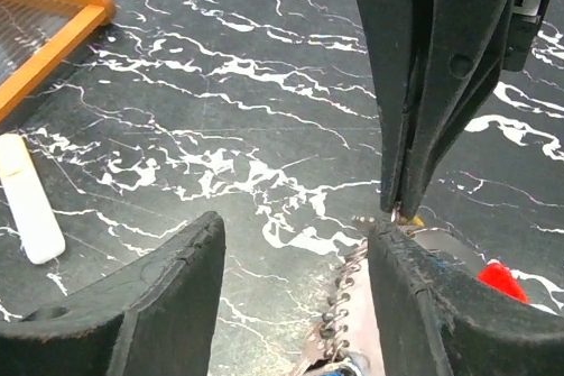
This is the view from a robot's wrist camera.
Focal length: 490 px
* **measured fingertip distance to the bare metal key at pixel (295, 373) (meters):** 0.15
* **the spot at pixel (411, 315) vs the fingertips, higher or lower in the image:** lower
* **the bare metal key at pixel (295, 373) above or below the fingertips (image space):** below
